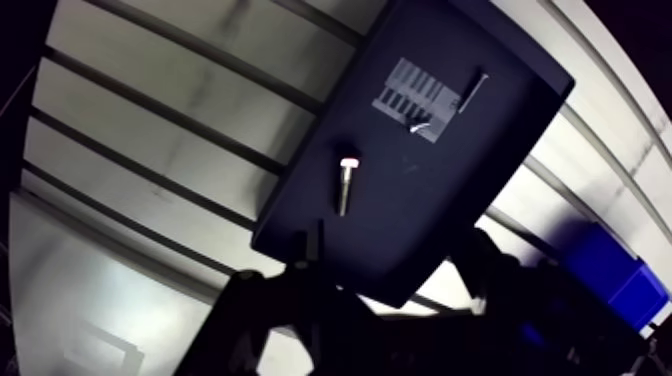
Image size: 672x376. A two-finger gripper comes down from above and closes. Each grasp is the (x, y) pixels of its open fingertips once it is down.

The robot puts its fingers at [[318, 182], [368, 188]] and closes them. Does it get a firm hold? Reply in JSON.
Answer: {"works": true}

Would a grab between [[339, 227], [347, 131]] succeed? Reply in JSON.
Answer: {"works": true}

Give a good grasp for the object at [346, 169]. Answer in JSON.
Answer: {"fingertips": [[319, 180], [368, 184]]}

